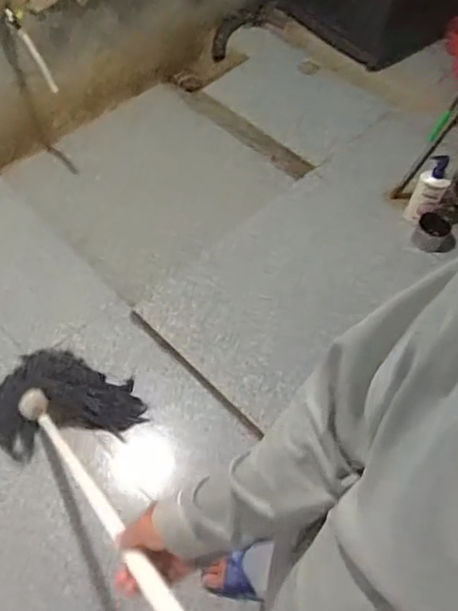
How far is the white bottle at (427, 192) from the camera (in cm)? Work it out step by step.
Endpoints: (448, 156), (409, 220)
Actual size ~ 23.4 cm
Size in pixels = sqrt((448 - 409)**2 + (220 - 156)**2) = 75 px
Focal length ~ 580 px
Distance = focal length * actual size / size in pixels = 580 * 23.4 / 75 = 181.0 cm
